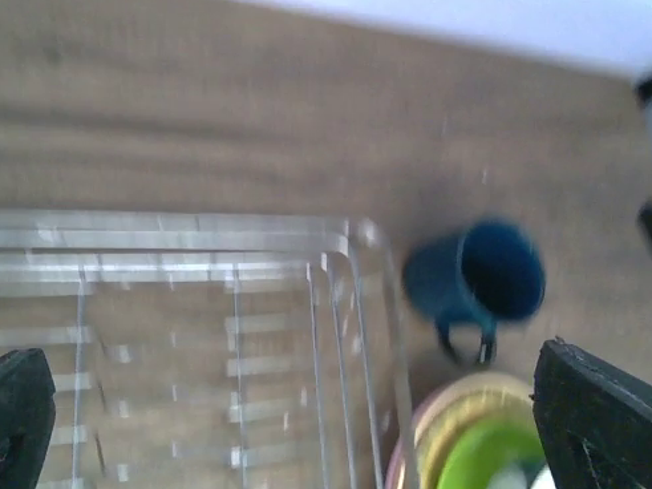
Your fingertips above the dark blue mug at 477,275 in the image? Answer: no
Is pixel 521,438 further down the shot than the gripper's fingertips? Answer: yes
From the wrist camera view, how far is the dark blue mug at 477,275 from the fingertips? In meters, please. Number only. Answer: 0.422
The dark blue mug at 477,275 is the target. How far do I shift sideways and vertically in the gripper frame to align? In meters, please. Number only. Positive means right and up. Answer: 0.172, -0.203
